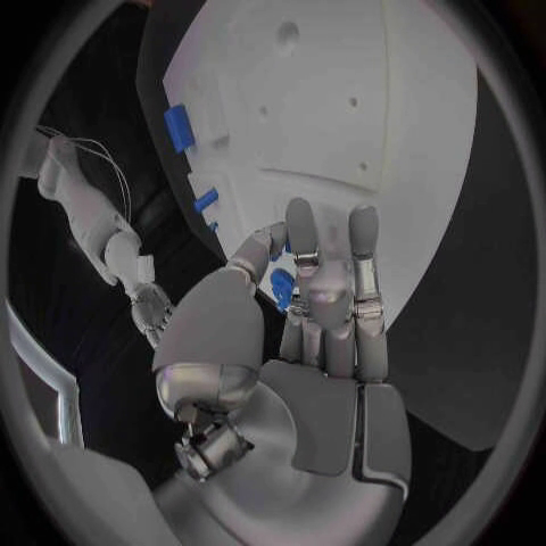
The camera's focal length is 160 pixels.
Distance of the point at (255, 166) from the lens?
Roughly 14.8 centimetres from the viewpoint.

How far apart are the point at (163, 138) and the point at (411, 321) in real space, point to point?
Looks like 61.5 centimetres.

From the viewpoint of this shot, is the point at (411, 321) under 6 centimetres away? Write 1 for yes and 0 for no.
0

